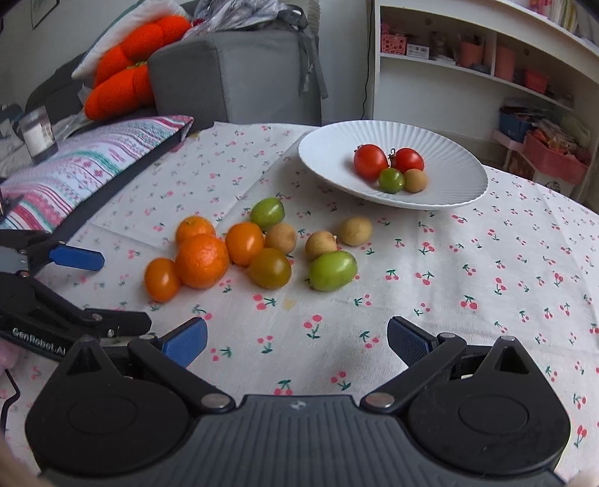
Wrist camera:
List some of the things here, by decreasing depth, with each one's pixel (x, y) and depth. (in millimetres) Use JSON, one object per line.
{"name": "blue plastic basket", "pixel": [510, 125], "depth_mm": 865}
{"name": "pink plastic basket", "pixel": [395, 44], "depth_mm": 792}
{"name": "orange carrot plush", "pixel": [122, 86], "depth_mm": 473}
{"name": "red tomato", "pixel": [369, 160], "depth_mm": 277}
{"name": "red tomato", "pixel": [405, 159], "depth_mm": 277}
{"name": "white plate", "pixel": [457, 178], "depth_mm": 264}
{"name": "small tan round fruit", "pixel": [416, 180], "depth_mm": 264}
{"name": "green tomato", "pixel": [391, 181], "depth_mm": 262}
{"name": "green tomato", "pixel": [268, 212], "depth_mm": 244}
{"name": "small tan round fruit", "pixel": [355, 231], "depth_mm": 222}
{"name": "small tan round fruit", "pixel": [282, 236], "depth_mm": 220}
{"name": "orange cherry tomato", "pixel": [244, 241], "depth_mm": 214}
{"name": "small tan round fruit", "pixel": [319, 243], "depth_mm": 210}
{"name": "brownish green tomato", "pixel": [270, 269], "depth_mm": 195}
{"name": "green tomato", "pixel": [331, 271], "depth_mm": 191}
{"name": "orange cherry tomato", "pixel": [162, 283], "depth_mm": 190}

